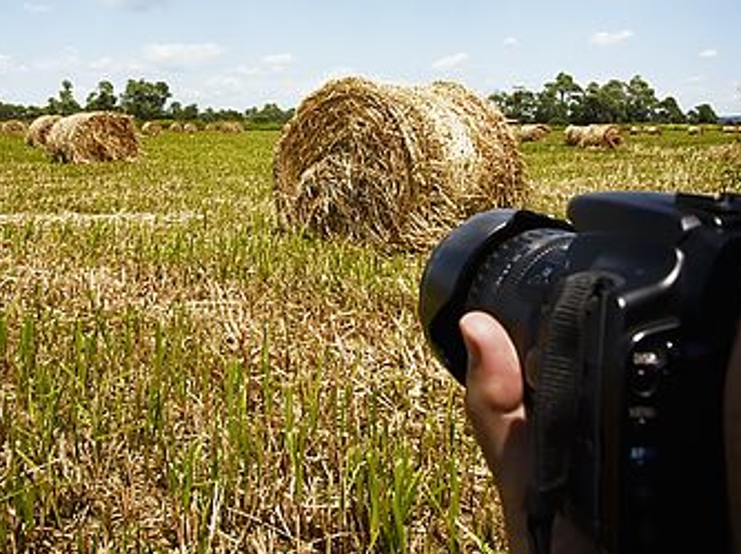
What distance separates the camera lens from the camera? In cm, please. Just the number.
56.5
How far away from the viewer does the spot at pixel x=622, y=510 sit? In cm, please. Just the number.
39.2
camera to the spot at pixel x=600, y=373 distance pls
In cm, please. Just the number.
40.6
